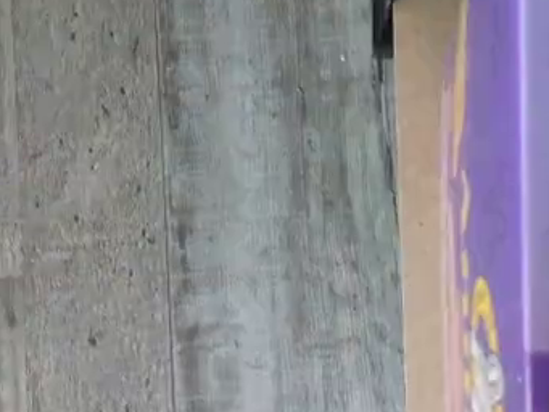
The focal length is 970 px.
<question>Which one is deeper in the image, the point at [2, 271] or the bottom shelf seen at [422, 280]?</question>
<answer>point at [2, 271]</answer>
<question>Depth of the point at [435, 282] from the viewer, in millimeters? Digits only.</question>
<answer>306</answer>
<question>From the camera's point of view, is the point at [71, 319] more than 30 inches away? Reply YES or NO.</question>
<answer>NO</answer>
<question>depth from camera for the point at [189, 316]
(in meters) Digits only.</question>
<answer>0.385</answer>
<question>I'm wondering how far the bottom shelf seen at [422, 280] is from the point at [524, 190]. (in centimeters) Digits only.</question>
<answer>20.4</answer>
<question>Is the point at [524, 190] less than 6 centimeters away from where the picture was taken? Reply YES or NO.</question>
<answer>NO</answer>
